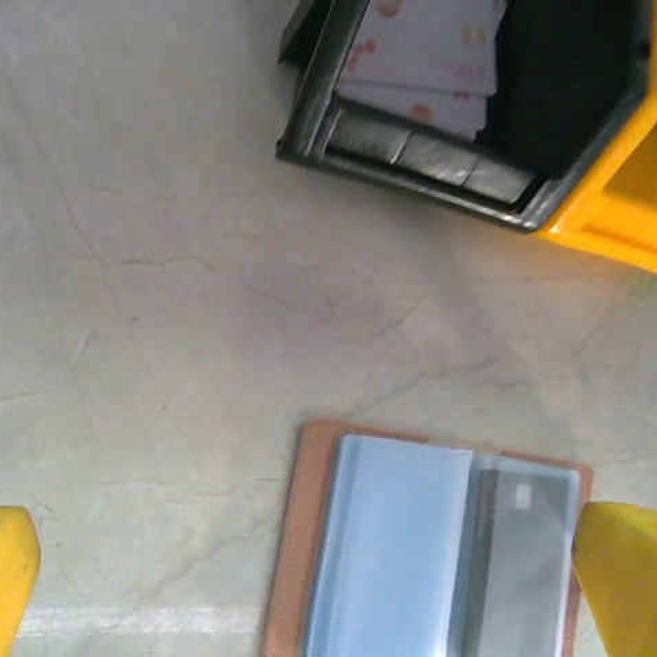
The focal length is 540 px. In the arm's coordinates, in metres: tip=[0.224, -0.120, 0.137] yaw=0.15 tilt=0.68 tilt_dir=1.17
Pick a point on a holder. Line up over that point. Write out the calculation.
Holder: at (397, 548)
Where the gripper would land: (179, 456)
Offset right in the picture ≈ 0.087 m
Offset up in the picture ≈ -0.040 m
Picture right, in the arm's axes = (cos(yaw), sin(yaw)) = (cos(0.15), sin(0.15)) = (0.989, 0.149)
Picture up, in the arm's axes = (-sin(yaw), cos(yaw)) = (-0.149, 0.989)
Move = offset right * picture right + offset up * picture up = 0.087 * (0.989, 0.149) + (-0.040) * (-0.149, 0.989) = (0.092, -0.027) m
Goal = tip + move = (0.224, -0.120) + (0.092, -0.027) = (0.316, -0.147) m
Length of the move = sqrt(0.092^2 + (-0.027)^2) = 0.096 m
Already lined up (within 0.02 m)? 0.096 >= 0.02, so no
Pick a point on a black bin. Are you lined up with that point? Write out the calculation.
Black bin: at (418, 151)
Where the gripper would land: (179, 456)
Offset right in the picture ≈ 0.080 m
Offset up in the picture ≈ 0.113 m
Picture right, in the arm's axes = (cos(yaw), sin(yaw)) = (cos(0.15), sin(0.15)) = (0.989, 0.149)
Picture up, in the arm's axes = (-sin(yaw), cos(yaw)) = (-0.149, 0.989)
Move = offset right * picture right + offset up * picture up = 0.080 * (0.989, 0.149) + 0.113 * (-0.149, 0.989) = (0.062, 0.124) m
Goal = tip + move = (0.224, -0.120) + (0.062, 0.124) = (0.286, 0.004) m
Length of the move = sqrt(0.062^2 + 0.124^2) = 0.139 m
Lined up (within 0.02 m)? 0.139 >= 0.02, so no
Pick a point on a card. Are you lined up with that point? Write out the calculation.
Card: at (524, 561)
Where the gripper would land: (179, 456)
Offset right in the picture ≈ 0.155 m
Offset up in the picture ≈ -0.056 m
Picture right, in the arm's axes = (cos(yaw), sin(yaw)) = (cos(0.15), sin(0.15)) = (0.989, 0.149)
Picture up, in the arm's axes = (-sin(yaw), cos(yaw)) = (-0.149, 0.989)
Move = offset right * picture right + offset up * picture up = 0.155 * (0.989, 0.149) + (-0.056) * (-0.149, 0.989) = (0.162, -0.032) m
Goal = tip + move = (0.224, -0.120) + (0.162, -0.032) = (0.386, -0.152) m
Length of the move = sqrt(0.162^2 + (-0.032)^2) = 0.165 m
Lined up (within 0.02 m)? 0.165 >= 0.02, so no
